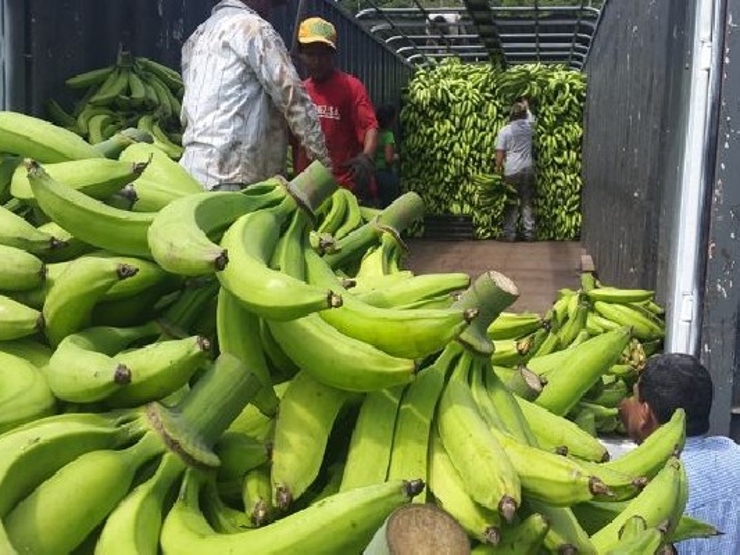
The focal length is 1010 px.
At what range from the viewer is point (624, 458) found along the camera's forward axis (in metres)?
2.12

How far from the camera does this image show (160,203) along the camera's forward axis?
7.83ft

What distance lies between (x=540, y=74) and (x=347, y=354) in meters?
13.3

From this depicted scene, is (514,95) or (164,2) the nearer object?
(164,2)

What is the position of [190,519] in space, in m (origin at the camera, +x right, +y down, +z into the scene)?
(-0.29, 0.39, 1.63)

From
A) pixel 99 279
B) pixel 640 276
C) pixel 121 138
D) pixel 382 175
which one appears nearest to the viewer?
pixel 99 279

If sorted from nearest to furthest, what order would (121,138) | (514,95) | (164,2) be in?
(121,138) → (164,2) → (514,95)

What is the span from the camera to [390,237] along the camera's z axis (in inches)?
111

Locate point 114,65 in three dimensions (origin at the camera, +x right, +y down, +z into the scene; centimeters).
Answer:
(-161, -133, 633)

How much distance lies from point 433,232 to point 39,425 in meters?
12.6

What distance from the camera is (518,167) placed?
44.4 ft

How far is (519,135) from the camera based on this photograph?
43.9 feet

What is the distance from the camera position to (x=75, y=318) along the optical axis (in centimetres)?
199

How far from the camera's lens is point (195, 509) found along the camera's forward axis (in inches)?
65.9

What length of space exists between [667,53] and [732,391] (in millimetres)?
2004

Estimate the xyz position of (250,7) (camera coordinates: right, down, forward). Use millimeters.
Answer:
(-587, -1328, 4949)

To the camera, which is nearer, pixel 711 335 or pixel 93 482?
pixel 93 482

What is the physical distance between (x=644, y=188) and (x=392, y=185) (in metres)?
6.34

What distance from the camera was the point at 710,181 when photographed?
365cm

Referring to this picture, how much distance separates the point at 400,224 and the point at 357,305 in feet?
3.38

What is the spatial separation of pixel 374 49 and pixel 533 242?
361 cm

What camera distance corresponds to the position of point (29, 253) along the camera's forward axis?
2144mm
